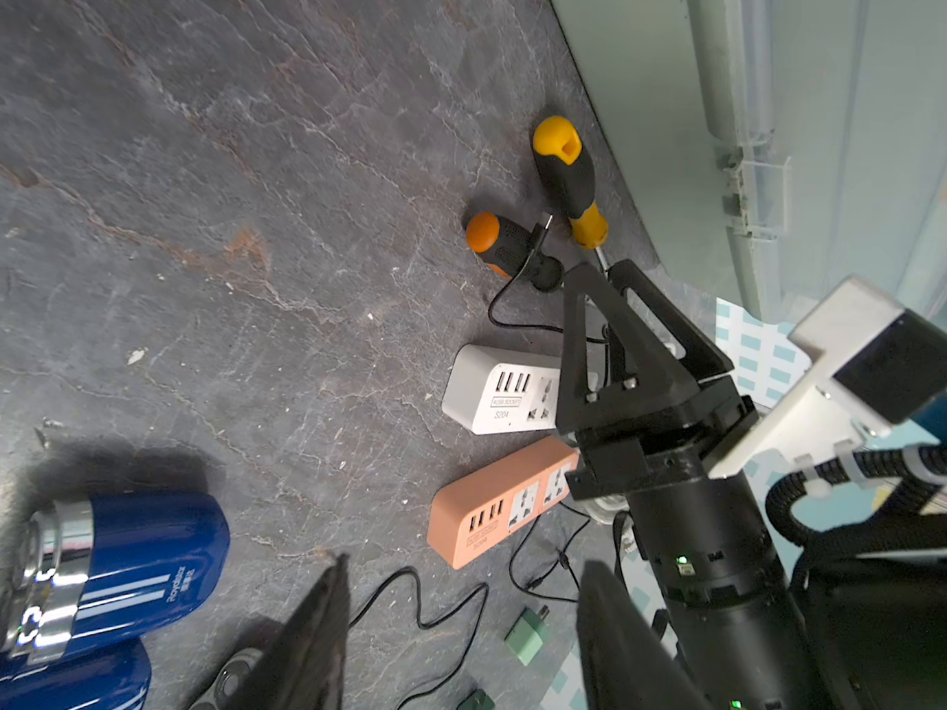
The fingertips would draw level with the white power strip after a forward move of twenty centimetres.
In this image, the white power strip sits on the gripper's right.
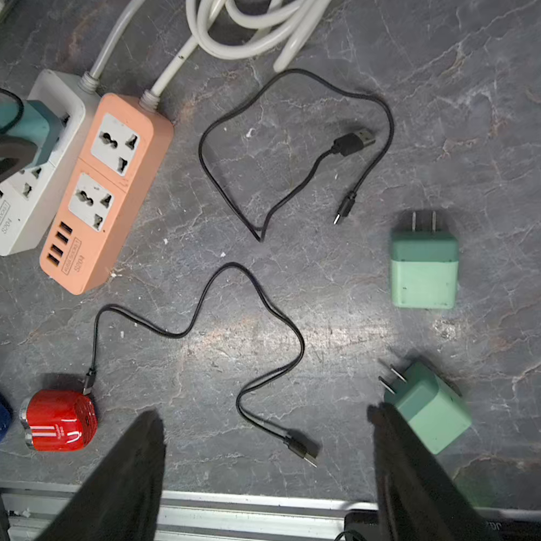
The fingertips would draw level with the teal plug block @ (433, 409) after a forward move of twelve centimetres.
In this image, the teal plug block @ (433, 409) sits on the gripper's right.
